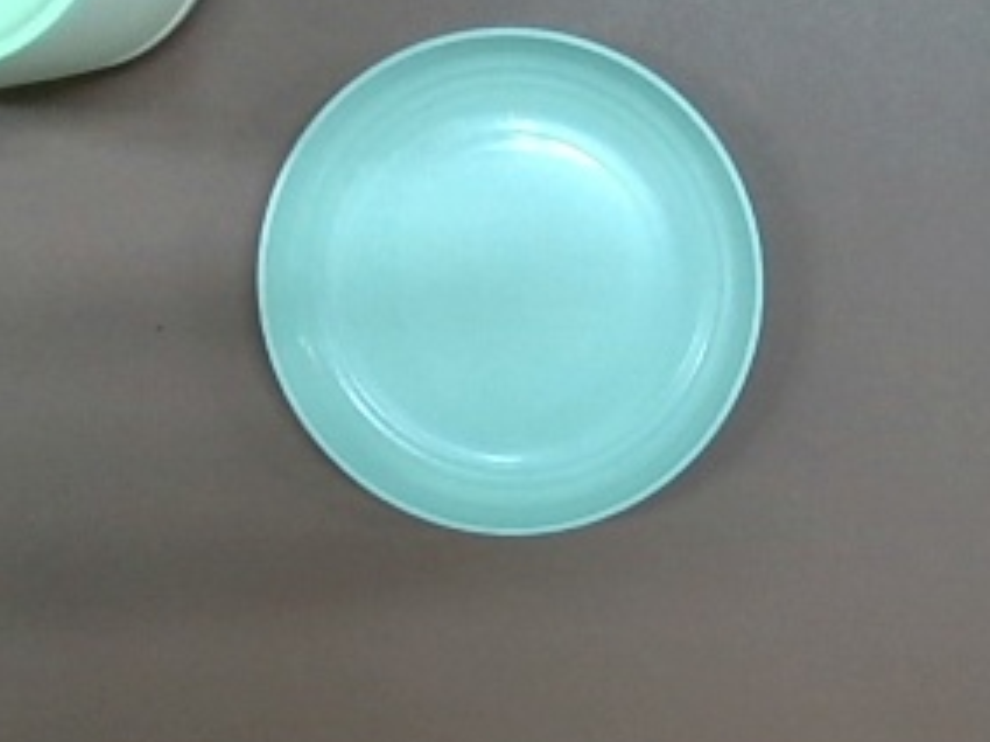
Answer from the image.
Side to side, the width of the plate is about 197 millimeters.
